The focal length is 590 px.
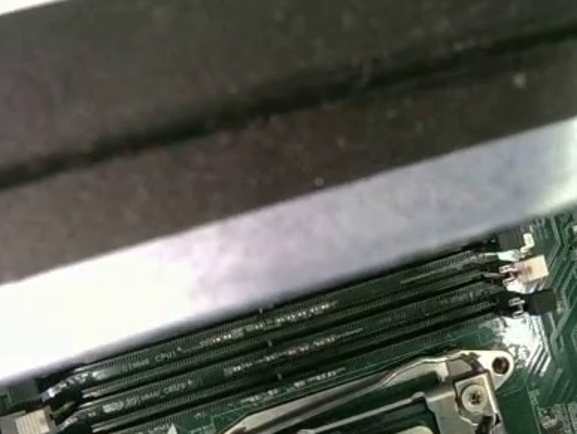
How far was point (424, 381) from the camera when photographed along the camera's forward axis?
17.8cm

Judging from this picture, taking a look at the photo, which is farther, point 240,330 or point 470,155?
point 240,330

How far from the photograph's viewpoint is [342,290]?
0.585ft

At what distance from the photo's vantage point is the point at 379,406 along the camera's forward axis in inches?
6.95

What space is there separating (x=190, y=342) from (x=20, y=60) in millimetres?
154

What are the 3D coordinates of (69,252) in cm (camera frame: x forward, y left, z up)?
(3.3, 1.2, -0.2)

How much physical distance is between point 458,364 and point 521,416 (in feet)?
0.090

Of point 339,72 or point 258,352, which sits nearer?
point 339,72

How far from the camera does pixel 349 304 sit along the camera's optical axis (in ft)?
0.589

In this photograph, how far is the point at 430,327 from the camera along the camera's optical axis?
17.8cm

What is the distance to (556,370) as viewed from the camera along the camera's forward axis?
180 millimetres

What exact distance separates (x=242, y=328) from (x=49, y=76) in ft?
0.499

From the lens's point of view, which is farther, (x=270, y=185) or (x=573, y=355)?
(x=573, y=355)

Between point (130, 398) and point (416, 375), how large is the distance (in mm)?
85

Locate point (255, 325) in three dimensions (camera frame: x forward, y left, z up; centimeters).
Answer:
(17.9, 0.9, -3.3)

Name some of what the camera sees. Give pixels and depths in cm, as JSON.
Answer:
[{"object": "case wall", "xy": [331, 109], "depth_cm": 3.3}]

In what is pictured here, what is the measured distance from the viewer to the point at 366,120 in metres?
0.033

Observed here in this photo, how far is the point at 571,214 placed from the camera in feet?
0.599
